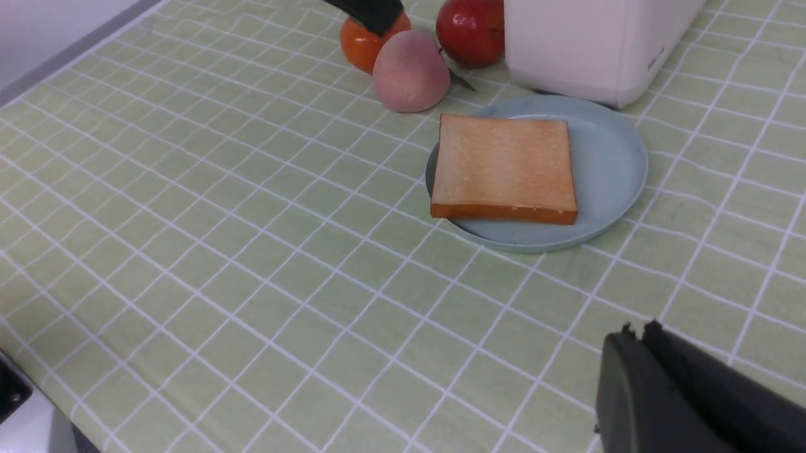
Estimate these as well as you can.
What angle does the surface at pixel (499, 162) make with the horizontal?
Approx. 5°.

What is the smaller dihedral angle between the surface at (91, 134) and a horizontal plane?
Approx. 0°.

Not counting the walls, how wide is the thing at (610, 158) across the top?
Approx. 17.5 cm.

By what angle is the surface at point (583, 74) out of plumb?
Approx. 3°.

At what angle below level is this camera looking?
Approx. 46°.

